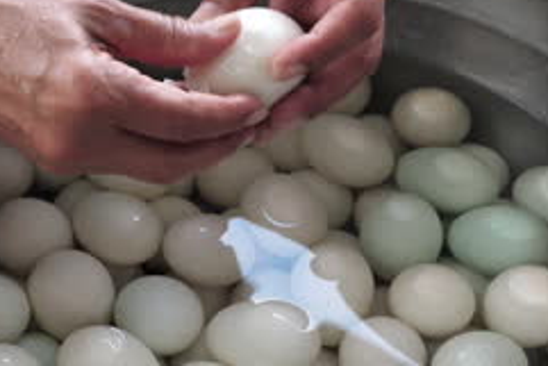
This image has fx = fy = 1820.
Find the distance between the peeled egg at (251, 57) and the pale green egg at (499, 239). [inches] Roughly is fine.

Roughly 7 in.

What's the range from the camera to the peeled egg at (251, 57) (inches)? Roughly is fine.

Roughly 34 in.

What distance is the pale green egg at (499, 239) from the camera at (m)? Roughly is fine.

Roughly 0.95 m.

